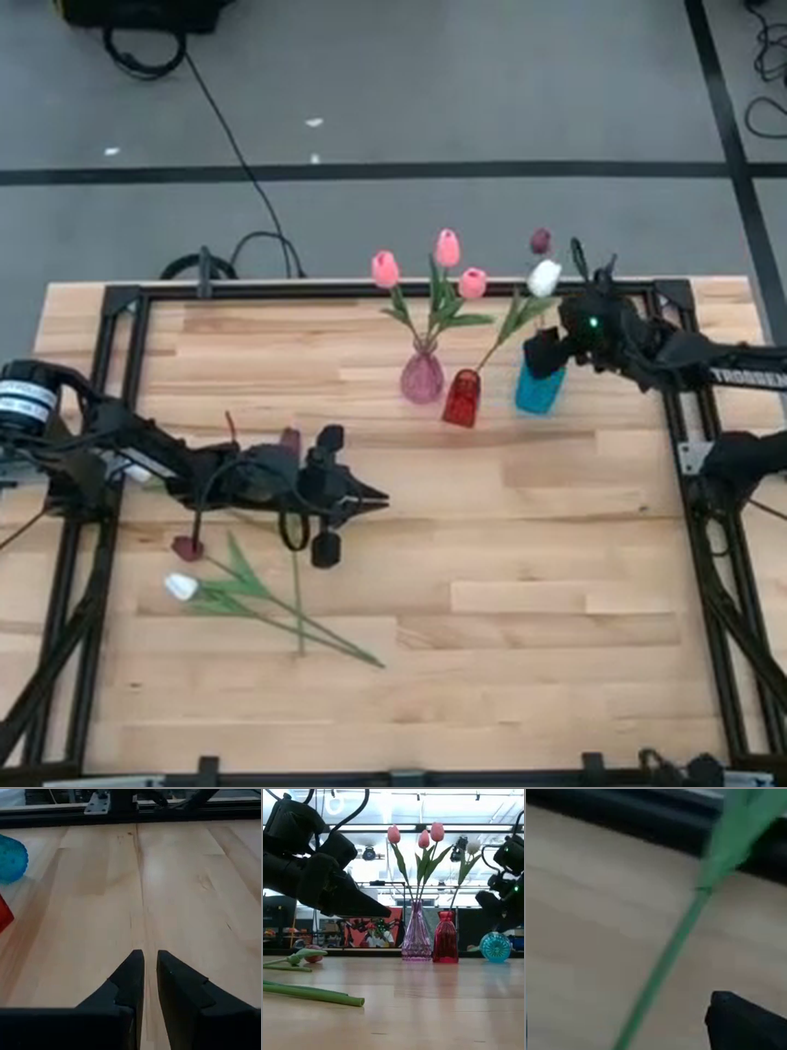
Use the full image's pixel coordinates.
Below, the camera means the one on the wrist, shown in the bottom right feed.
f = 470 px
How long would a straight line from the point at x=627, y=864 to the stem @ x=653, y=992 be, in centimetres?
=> 6.3 centimetres
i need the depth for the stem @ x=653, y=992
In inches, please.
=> 7.4 inches
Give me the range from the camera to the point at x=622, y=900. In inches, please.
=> 8.2 inches
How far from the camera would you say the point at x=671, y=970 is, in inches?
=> 7.6 inches
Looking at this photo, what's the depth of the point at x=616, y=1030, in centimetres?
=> 18.0 centimetres
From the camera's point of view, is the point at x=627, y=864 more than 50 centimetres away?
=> nope
